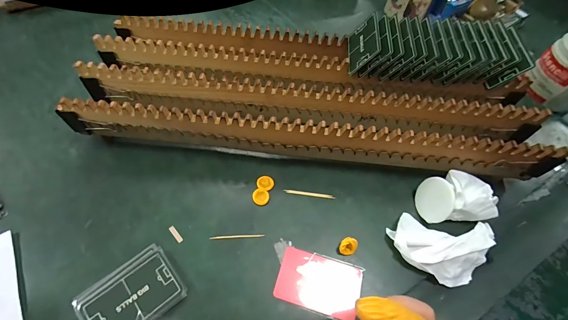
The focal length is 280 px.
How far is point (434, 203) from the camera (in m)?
0.33
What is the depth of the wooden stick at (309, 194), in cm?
34.8
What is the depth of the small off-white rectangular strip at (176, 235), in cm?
31.7
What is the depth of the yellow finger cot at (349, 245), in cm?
31.2
